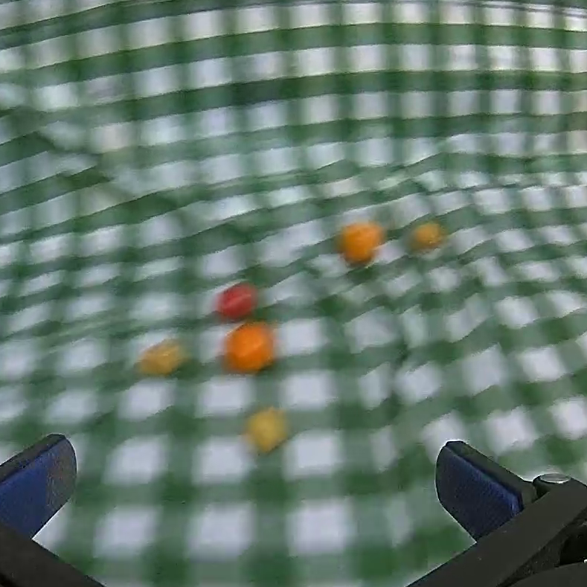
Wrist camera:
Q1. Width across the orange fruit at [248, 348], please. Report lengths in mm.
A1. 38

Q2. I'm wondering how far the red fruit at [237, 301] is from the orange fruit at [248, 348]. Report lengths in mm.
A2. 62

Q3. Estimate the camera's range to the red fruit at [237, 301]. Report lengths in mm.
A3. 464

